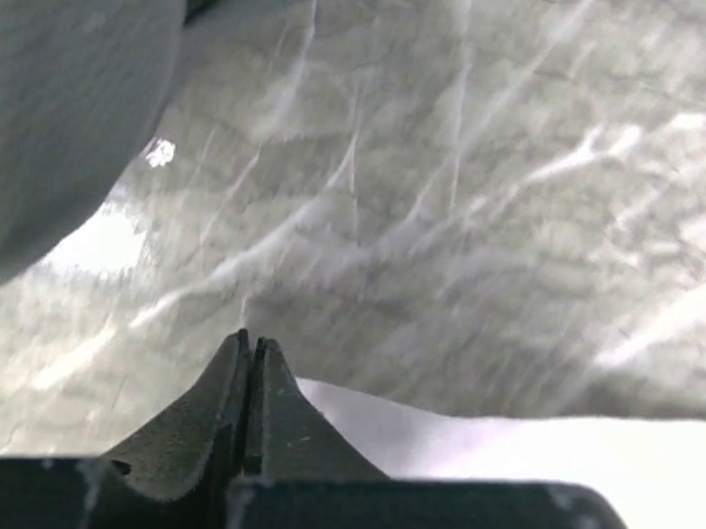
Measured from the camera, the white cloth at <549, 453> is 18.4 cm away.
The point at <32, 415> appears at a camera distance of 15.5 cm.
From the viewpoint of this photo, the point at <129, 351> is 15.3 cm away.
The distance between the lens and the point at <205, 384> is 10.9 cm.
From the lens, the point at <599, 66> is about 14.7 cm away.
